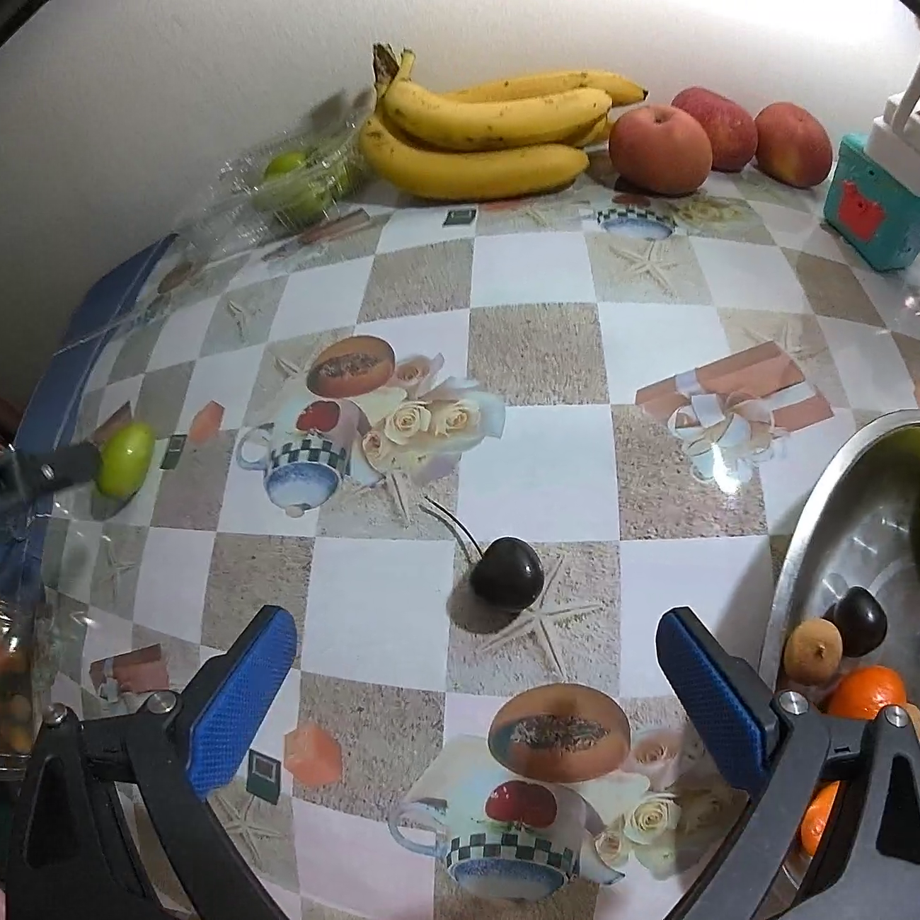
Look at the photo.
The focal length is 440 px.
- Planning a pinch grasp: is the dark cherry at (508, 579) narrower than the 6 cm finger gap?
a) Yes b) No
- a
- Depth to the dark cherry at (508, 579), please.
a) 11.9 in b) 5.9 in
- b
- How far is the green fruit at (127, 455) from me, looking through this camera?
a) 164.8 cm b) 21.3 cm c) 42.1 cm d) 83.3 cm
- b
